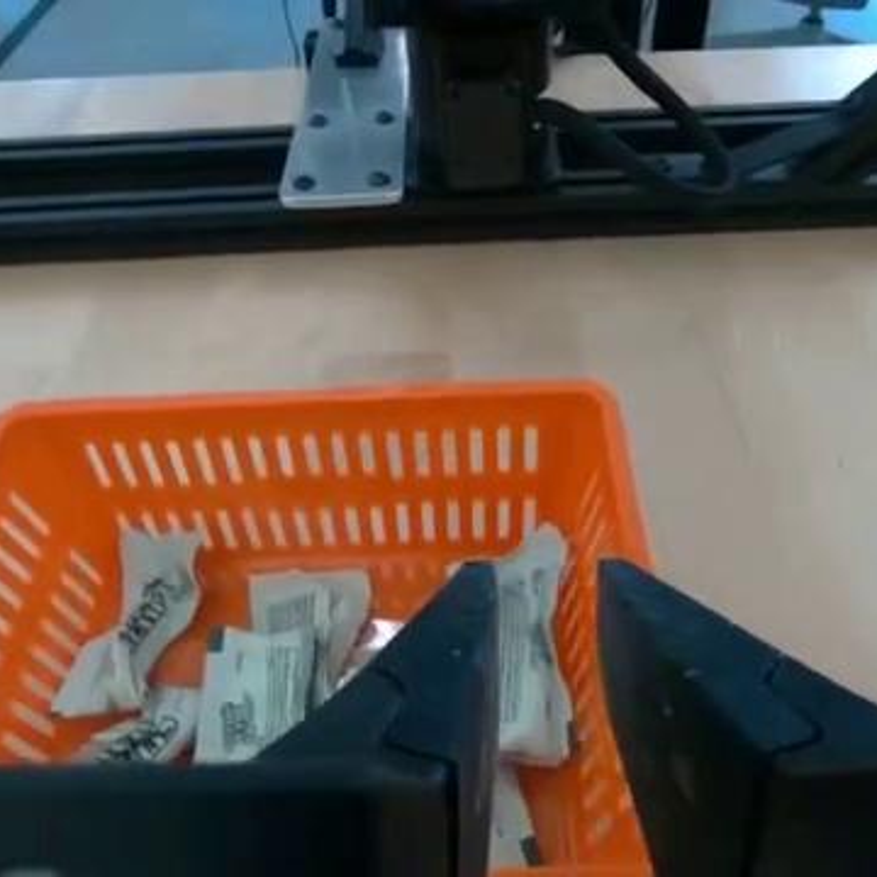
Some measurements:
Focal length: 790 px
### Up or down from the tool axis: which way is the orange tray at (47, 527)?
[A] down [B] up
A

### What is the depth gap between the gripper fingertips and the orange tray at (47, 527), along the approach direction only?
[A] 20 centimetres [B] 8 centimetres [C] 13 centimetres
B

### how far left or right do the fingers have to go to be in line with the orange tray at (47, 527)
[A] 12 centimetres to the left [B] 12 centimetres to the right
A

